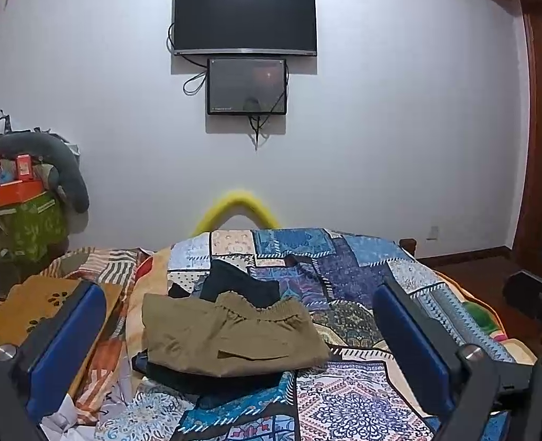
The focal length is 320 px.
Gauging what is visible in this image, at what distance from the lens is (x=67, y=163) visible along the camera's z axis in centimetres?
138.9

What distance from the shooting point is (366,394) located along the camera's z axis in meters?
0.428

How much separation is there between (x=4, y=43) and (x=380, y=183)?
8.064 ft

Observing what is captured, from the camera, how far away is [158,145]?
1.567 meters

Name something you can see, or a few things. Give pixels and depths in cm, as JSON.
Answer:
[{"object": "TV", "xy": [244, 14], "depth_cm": 135.3}, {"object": "blue patchwork cover", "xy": [348, 421], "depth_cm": 34.5}, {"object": "dark garment", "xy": [241, 282], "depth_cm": 71.4}]

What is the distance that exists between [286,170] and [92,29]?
1.338 meters

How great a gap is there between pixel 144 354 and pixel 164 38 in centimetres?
150.9

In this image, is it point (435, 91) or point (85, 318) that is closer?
point (85, 318)

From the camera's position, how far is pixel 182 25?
1330 mm

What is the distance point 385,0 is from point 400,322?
1.985 metres

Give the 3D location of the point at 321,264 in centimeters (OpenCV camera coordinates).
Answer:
(14.7, 12.7, 91.8)

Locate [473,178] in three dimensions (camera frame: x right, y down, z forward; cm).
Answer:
(140.4, -25.3, 189.3)

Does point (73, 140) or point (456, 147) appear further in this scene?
point (456, 147)

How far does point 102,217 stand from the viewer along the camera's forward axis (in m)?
1.637

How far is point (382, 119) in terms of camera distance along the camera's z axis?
168.1 centimetres

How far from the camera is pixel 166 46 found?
1416 mm

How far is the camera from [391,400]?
410 mm

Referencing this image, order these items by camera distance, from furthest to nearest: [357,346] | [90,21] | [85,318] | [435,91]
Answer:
[435,91]
[90,21]
[357,346]
[85,318]
